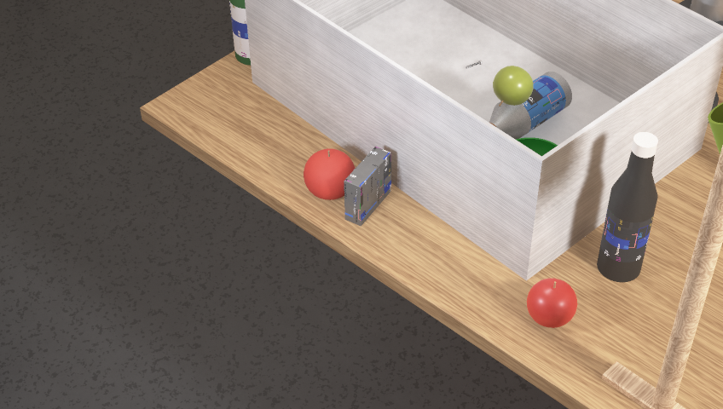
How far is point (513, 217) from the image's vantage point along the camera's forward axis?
153.0 cm

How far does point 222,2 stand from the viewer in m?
3.202

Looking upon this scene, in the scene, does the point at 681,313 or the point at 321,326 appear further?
the point at 321,326

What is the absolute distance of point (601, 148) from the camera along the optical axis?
152.5 centimetres

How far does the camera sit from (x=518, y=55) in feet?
6.365

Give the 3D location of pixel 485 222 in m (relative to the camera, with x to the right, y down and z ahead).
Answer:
(0.170, 0.025, 1.586)

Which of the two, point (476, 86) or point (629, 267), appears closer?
point (629, 267)

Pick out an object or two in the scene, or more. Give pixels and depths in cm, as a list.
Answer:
- box (367,186): 162.5 cm

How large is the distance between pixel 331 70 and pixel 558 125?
37.8cm

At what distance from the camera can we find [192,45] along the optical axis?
3.061 m

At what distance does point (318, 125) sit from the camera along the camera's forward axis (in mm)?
1805

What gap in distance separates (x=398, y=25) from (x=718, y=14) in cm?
56.0

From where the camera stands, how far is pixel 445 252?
1619 millimetres

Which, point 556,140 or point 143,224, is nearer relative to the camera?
point 556,140

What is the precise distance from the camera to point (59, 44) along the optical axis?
3.069 meters

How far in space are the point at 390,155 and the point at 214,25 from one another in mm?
1587

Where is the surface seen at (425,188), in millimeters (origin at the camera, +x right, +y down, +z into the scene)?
(92, -23, 1658)

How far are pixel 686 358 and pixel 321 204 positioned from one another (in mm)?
588
